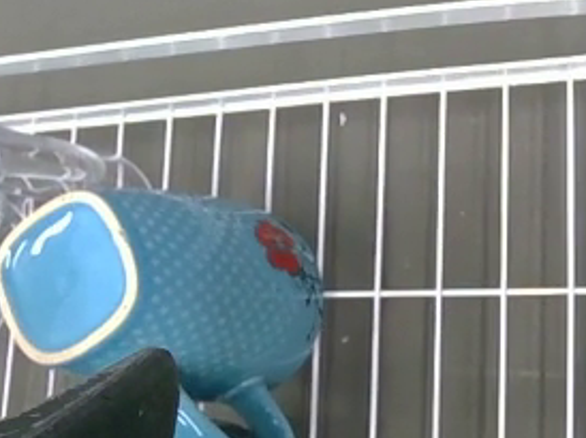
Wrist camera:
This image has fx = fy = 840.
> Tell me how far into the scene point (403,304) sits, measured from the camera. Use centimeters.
About 37.9 cm.
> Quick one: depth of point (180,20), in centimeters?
I'd say 46.8 cm.
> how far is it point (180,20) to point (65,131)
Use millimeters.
The distance is about 89 mm.
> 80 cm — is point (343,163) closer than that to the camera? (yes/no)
Yes
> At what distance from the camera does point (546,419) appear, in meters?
0.339 m from the camera.
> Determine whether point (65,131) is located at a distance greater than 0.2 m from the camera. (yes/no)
Yes
